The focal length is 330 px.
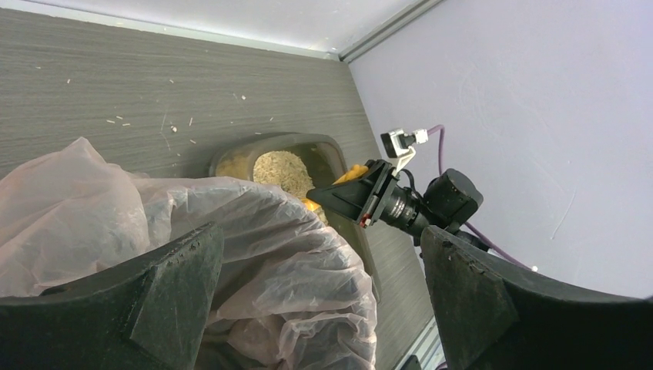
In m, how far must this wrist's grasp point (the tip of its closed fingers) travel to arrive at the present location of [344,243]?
0.132

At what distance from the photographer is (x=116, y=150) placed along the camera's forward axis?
41.6cm

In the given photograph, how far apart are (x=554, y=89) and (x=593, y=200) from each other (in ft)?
0.776

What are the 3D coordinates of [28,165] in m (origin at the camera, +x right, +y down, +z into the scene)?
(-0.149, -0.011, 0.165)

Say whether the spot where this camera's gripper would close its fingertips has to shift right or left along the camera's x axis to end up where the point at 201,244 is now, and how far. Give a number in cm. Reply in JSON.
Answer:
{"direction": "left", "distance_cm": 4.3}

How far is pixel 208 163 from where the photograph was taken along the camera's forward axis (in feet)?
1.657

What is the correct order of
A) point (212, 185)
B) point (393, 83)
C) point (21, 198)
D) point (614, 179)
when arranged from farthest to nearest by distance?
1. point (393, 83)
2. point (614, 179)
3. point (212, 185)
4. point (21, 198)

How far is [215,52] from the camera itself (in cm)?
57.7

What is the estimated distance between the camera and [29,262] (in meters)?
0.135

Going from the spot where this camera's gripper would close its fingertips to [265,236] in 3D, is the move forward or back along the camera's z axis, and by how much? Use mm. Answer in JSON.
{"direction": "forward", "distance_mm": 118}

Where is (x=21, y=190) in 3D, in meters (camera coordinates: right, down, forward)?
(-0.145, 0.002, 0.156)

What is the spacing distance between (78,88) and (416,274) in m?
0.782

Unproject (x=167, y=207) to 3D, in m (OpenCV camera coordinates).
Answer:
(-0.087, 0.011, 0.181)

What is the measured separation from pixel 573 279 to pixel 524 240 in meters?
0.121

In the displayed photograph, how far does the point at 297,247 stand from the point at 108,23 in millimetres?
431

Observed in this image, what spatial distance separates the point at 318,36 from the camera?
76.4 cm

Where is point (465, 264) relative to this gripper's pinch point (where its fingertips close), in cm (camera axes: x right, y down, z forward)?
(4.4, 0.5, -5.0)

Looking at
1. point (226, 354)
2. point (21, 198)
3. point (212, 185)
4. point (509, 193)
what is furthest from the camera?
point (509, 193)

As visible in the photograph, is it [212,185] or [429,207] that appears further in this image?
[429,207]

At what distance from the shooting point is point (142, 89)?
18.21 inches

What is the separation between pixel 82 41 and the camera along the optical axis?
423 mm

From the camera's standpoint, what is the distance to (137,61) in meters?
0.469

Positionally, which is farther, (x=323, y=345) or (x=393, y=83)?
(x=393, y=83)

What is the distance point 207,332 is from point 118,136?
26.9cm

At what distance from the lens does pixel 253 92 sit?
0.617m

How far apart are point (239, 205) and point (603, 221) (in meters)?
0.749

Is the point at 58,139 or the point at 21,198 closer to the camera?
the point at 21,198
